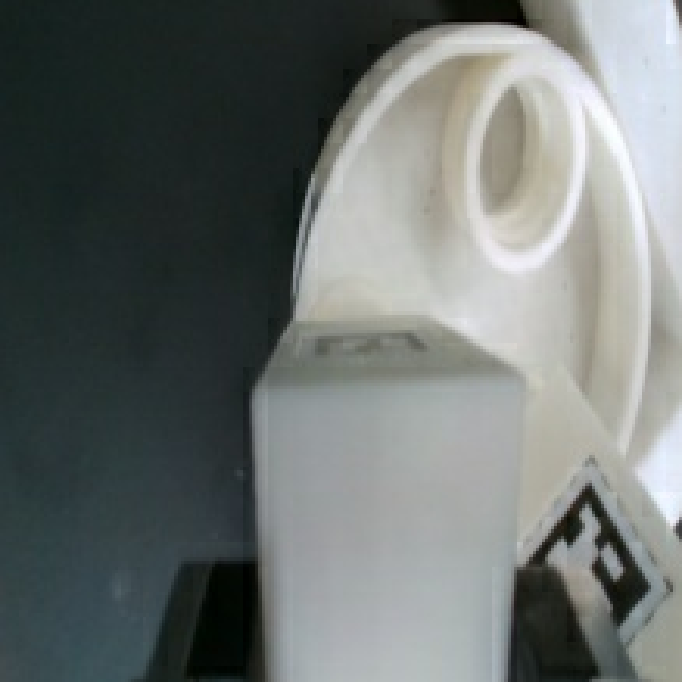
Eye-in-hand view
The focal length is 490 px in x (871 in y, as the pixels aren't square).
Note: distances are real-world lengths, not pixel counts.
**How far is point (356, 197) away from point (658, 51)? No need to be exact.**
8 centimetres

**How far is point (157, 344) away from point (35, 337)? No need to be exact.**
3 centimetres

**How far is point (571, 518) away from point (38, 608)? No need to be exact.**
17 centimetres

**Relative to the camera, is point (38, 608) farther off than point (658, 51)? Return a boolean.**
true

